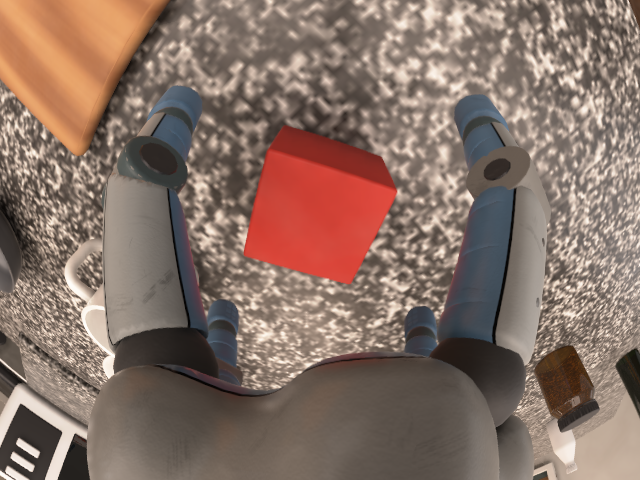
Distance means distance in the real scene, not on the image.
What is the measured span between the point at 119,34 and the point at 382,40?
0.17 m

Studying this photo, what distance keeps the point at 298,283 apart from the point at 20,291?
489mm

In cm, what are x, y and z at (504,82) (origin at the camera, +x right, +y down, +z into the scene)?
(12.6, -10.7, 15.7)

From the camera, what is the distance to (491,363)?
0.04 m

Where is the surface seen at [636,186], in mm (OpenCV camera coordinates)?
(333, -56, 184)

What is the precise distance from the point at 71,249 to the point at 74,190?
8.5 cm

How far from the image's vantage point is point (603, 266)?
0.24 m

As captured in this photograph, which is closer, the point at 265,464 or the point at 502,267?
the point at 265,464

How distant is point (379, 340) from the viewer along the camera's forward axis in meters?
0.31

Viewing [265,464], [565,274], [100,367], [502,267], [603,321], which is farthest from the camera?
[100,367]

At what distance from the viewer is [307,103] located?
0.18m

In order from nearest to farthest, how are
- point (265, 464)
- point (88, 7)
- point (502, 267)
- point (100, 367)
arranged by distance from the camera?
point (265, 464) → point (502, 267) → point (88, 7) → point (100, 367)

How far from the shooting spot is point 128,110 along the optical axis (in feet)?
0.58

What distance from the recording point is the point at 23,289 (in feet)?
1.02

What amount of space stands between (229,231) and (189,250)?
0.17 m

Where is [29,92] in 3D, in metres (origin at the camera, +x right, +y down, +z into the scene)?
(-0.239, -0.121, 0.140)

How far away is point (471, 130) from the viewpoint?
0.10 m

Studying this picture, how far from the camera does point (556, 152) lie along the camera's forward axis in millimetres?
180

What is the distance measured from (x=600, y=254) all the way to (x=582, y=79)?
0.20m

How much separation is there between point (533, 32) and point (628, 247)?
0.29m

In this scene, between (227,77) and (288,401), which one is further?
(227,77)

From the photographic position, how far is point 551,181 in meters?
0.19
